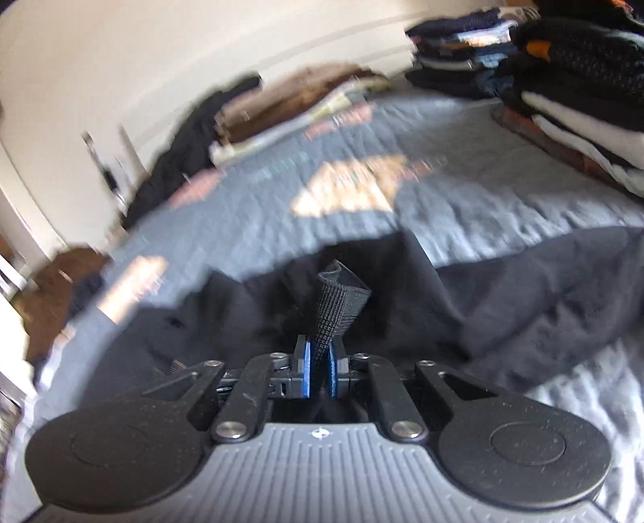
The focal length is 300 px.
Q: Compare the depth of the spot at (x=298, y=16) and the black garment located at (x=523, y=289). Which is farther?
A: spot at (x=298, y=16)
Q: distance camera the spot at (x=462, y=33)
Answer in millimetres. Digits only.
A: 508
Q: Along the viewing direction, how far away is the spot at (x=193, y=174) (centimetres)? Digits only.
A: 99.7
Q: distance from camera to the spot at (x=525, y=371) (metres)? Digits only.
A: 0.127
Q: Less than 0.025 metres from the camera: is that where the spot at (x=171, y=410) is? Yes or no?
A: no
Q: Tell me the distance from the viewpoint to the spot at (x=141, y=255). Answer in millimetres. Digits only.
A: 692
